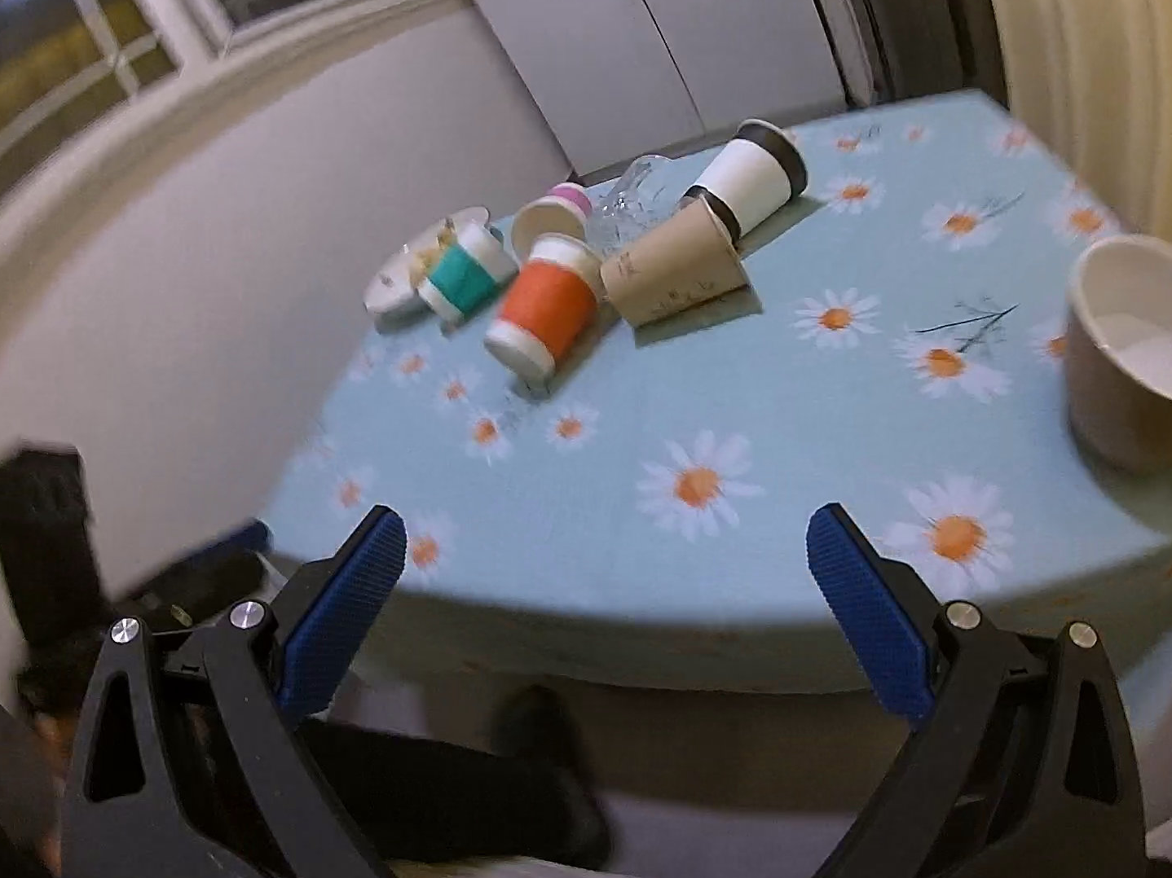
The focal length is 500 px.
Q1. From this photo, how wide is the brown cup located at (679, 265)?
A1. A gripper closing on the brown cup located at (679, 265) needs an opening of about 2.2 inches.

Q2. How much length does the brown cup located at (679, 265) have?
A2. Taking its longest dimension, the brown cup located at (679, 265) measures about 3.5 inches.

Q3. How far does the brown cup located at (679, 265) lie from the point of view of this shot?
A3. The brown cup located at (679, 265) sits 12.3 inches from the camera.

